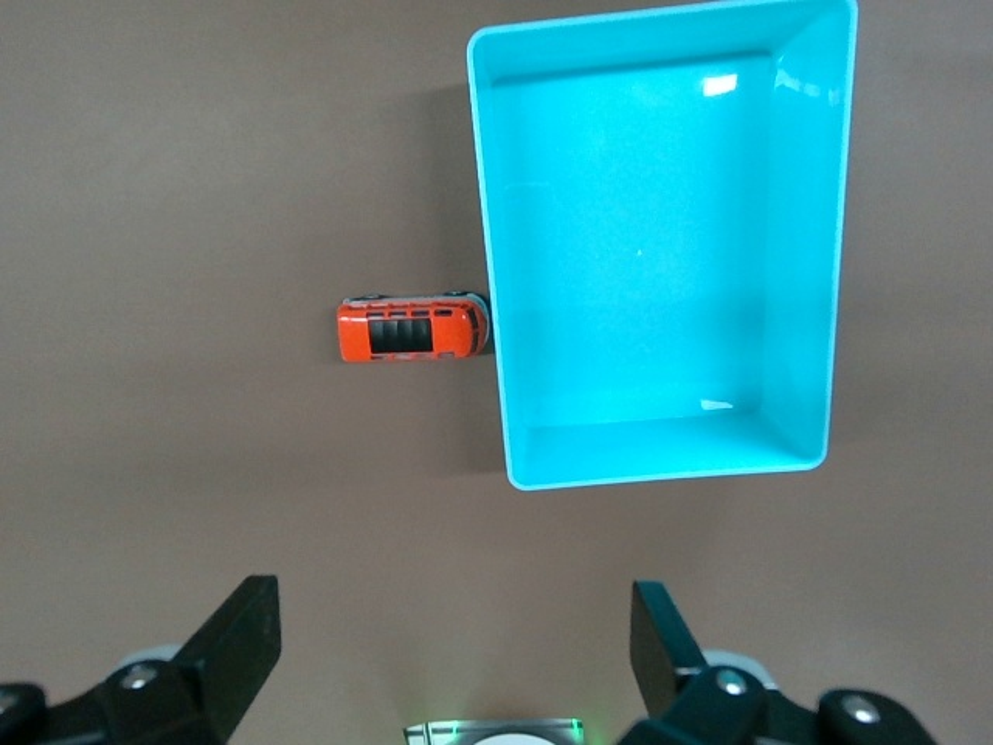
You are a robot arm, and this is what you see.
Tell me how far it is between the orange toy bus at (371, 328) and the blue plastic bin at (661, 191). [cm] Approx. 26.2 cm
